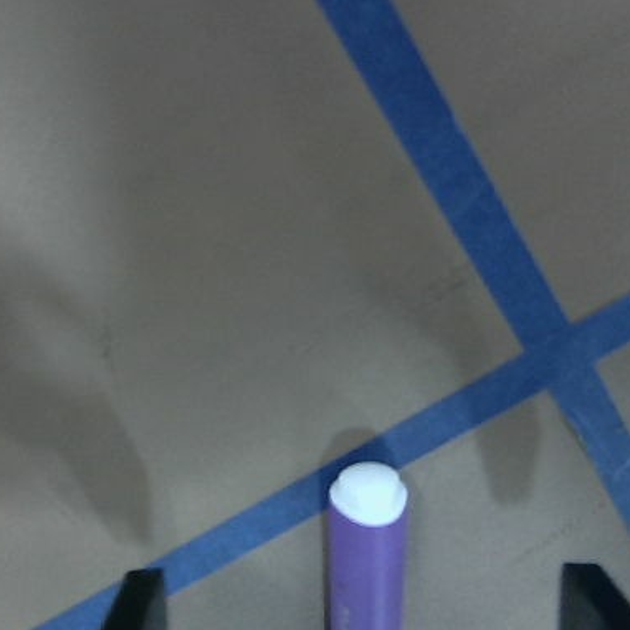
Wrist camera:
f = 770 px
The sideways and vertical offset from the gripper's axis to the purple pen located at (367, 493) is 0.0 inches right and 1.0 inches up.
